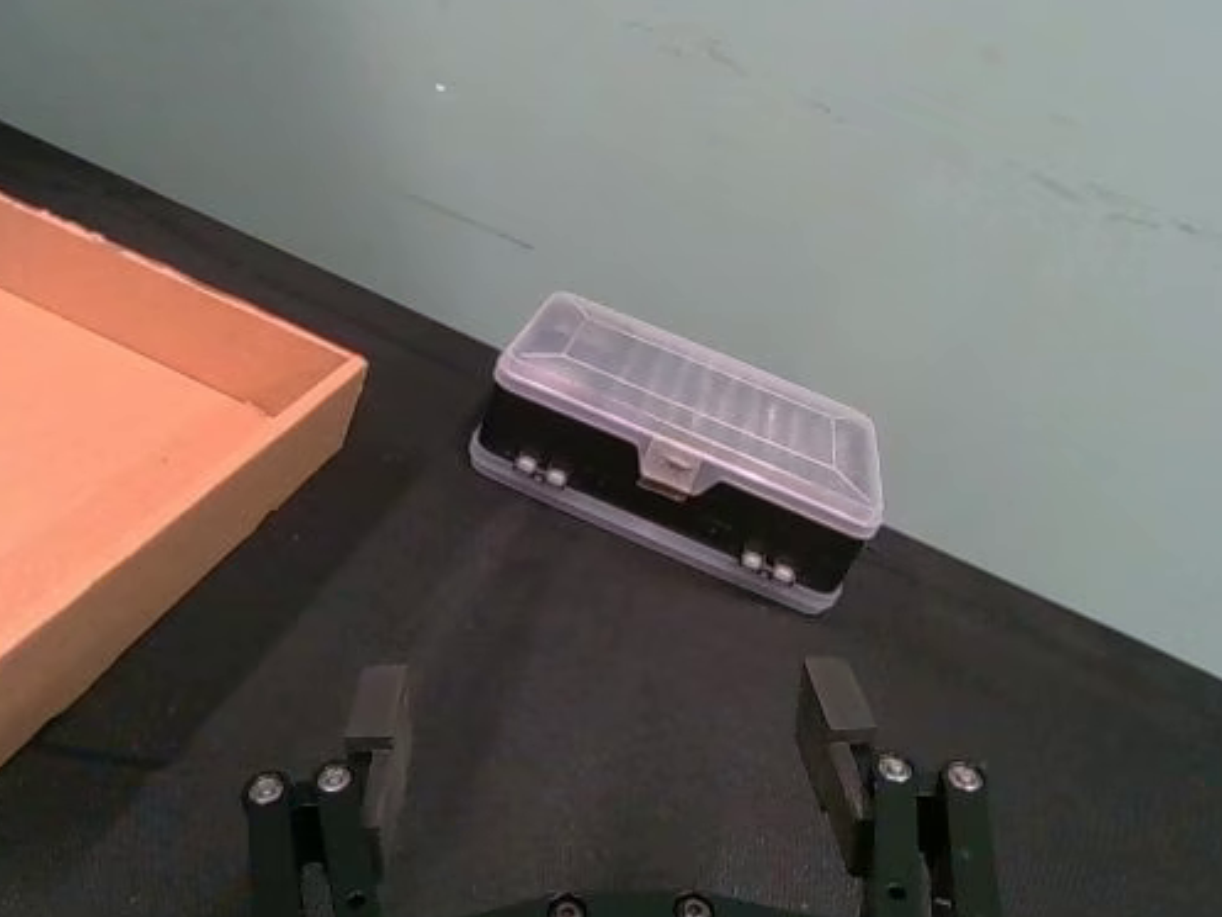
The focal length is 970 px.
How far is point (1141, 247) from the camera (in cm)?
60.5
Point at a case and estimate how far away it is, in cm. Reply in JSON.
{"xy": [686, 440], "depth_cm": 36.7}
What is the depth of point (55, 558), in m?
0.281
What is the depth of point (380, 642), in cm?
29.7
